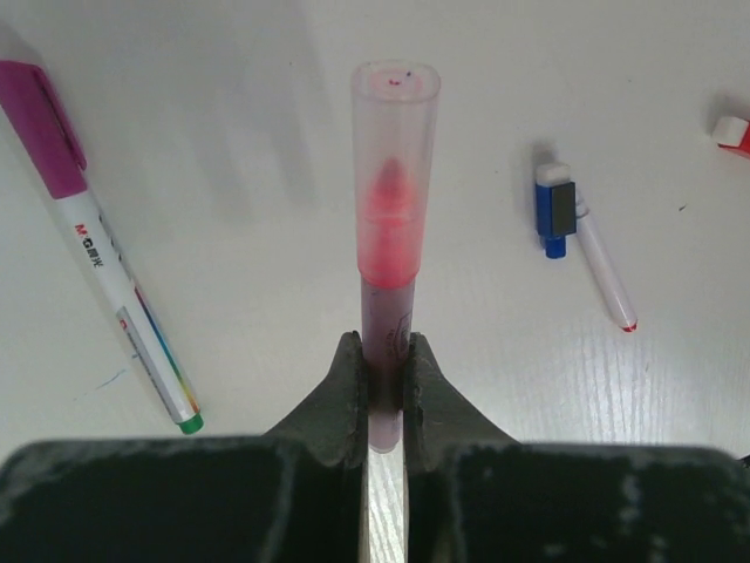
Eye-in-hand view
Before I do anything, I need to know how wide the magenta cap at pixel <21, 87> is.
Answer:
Roughly 1.5 centimetres.
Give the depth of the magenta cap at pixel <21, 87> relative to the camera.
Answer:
It's 14.7 centimetres away.
